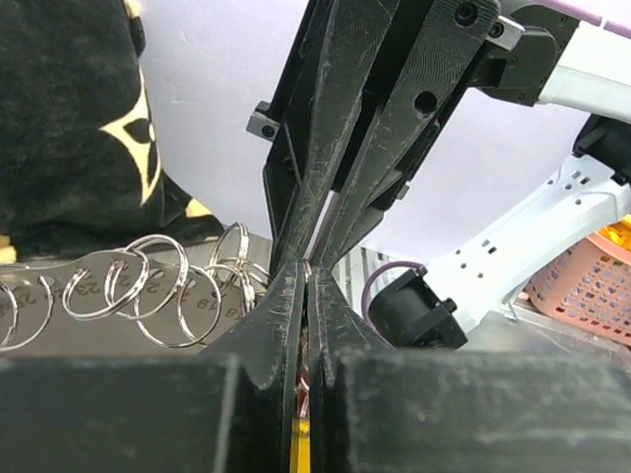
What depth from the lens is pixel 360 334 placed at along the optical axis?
0.092 meters

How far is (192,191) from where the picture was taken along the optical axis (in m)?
0.767

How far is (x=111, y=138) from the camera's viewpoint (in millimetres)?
517

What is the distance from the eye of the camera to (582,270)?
78.0 cm

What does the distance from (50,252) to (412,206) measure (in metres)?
0.519

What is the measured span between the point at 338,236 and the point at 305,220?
0.012 m

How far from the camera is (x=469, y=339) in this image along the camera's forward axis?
711mm

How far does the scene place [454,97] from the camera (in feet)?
0.651

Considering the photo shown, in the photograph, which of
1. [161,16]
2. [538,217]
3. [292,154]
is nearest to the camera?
[292,154]

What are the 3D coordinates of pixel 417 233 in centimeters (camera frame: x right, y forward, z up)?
(16.8, 81.7, 0.5)

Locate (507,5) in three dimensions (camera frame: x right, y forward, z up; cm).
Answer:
(10.8, 27.1, 13.0)

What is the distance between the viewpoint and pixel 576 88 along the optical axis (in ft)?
1.092

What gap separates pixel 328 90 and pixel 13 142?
388 mm

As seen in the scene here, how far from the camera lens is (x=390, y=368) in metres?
0.034

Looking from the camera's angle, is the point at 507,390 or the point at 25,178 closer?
the point at 507,390

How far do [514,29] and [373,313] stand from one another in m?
0.346

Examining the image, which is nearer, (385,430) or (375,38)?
(385,430)

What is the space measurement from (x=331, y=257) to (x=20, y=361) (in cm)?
12.9

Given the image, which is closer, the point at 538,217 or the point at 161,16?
the point at 538,217

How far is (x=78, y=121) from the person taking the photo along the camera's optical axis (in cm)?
48.4

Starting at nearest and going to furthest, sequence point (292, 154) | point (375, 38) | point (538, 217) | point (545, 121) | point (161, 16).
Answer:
point (375, 38) < point (292, 154) < point (538, 217) < point (161, 16) < point (545, 121)

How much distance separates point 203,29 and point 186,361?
69.5 cm

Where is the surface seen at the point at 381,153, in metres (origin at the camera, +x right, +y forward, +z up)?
(0.023, 0.167, 0.028)
